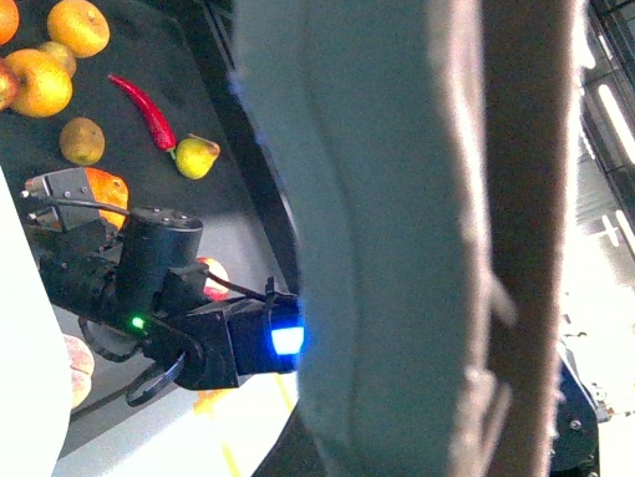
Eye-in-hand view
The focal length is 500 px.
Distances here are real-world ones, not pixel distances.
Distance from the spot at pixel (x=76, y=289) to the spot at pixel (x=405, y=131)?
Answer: roughly 40.3 centimeters
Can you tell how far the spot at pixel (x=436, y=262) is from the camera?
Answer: roughly 6.7 centimeters
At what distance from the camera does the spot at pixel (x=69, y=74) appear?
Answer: roughly 69.7 centimeters
